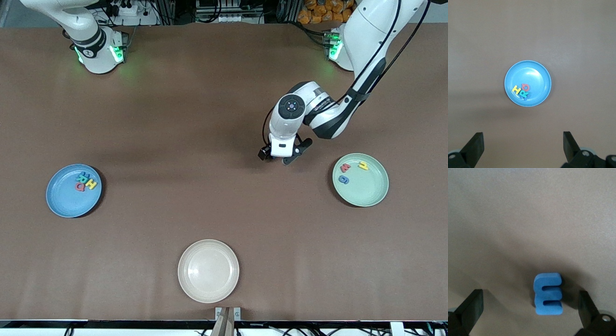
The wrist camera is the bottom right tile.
the blue foam letter at [548, 295] real width: 2.3 centimetres
the blue foam letter at [548, 295] depth from viewpoint: 13.5 centimetres
the blue foam letter at [548, 295] maximum length: 3.6 centimetres
